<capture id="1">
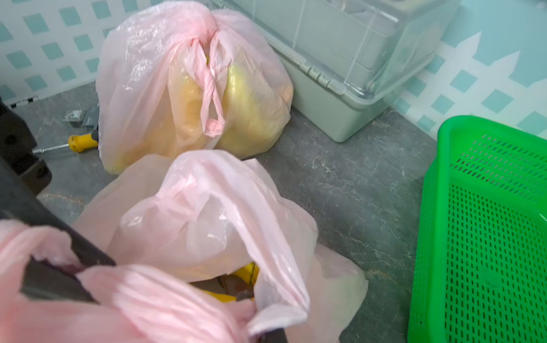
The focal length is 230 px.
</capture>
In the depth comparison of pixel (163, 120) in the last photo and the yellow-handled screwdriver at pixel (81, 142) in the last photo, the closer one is pixel (163, 120) in the last photo.
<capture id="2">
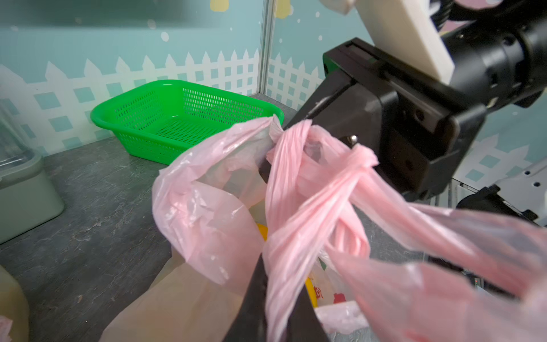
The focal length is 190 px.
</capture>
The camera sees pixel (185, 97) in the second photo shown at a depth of 57.3 cm.
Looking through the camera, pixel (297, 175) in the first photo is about 41.4 cm away.
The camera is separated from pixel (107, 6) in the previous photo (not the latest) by 46.9 cm.
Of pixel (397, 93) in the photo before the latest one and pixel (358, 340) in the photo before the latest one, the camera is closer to pixel (358, 340) in the photo before the latest one.
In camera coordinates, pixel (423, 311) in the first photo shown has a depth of 27.1 cm.
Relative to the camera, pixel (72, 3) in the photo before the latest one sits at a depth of 42.8 cm.
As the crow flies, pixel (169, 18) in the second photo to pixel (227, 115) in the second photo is 27.4 cm.
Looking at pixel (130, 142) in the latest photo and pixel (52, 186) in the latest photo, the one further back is pixel (130, 142) in the latest photo.
